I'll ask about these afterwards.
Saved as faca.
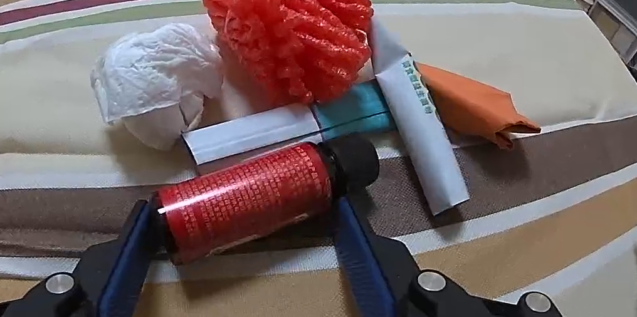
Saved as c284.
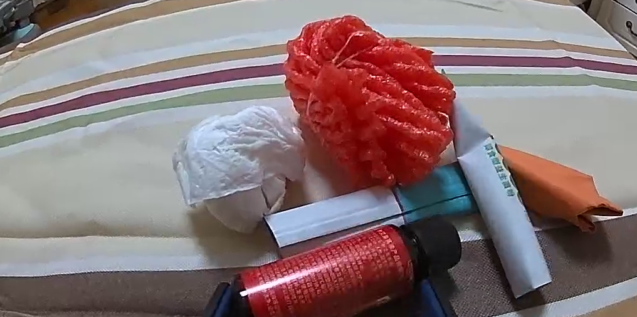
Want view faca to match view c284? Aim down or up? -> up
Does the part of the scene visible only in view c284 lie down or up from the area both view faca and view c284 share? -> up
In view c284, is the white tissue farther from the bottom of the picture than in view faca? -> no
